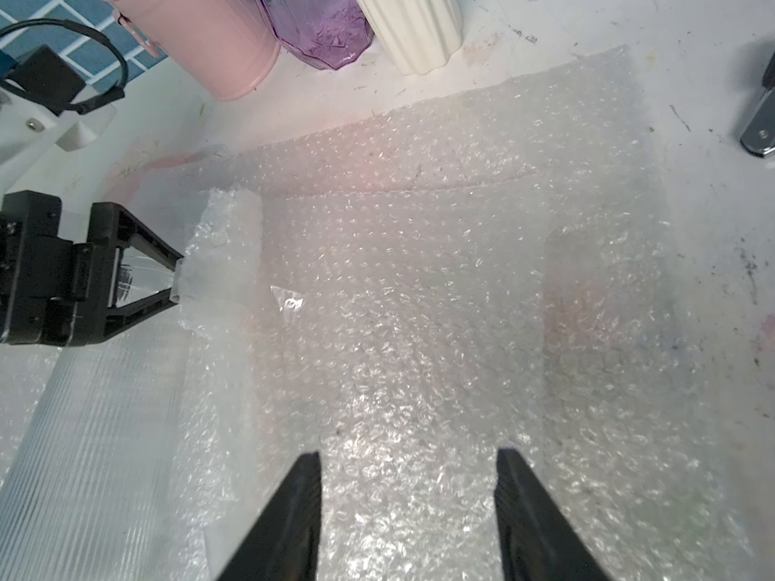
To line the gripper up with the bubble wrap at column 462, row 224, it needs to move 3.8cm to the right.
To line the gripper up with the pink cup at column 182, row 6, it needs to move 17.2cm to the left.
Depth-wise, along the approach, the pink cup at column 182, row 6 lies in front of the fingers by 30.1cm.
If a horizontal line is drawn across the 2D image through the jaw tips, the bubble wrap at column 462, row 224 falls above it.
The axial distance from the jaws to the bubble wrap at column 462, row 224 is 16.2cm.
